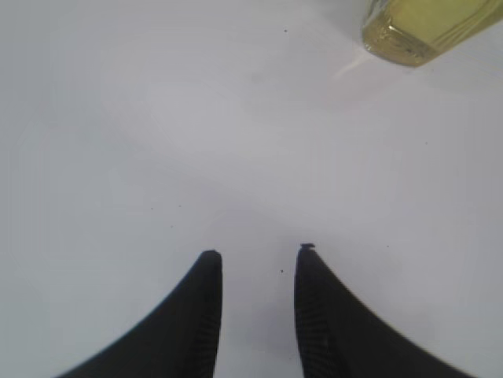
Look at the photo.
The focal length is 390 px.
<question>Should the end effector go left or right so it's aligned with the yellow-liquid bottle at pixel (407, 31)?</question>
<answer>Right.</answer>
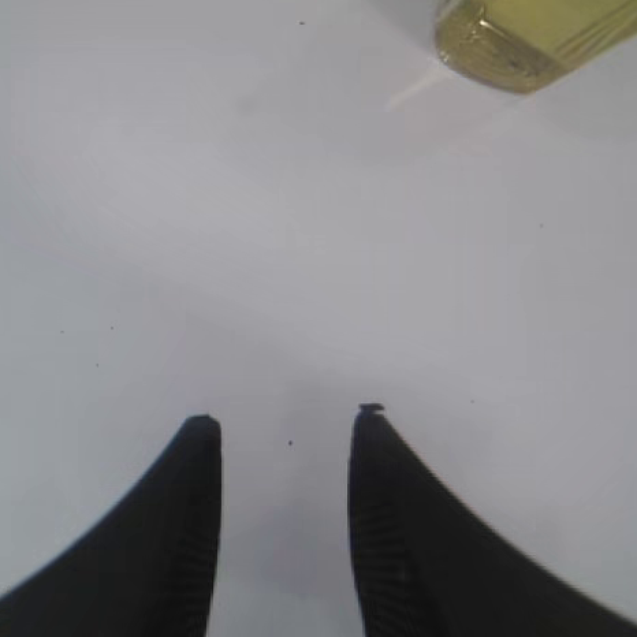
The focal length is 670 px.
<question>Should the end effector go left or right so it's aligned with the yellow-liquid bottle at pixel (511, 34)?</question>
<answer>Right.</answer>
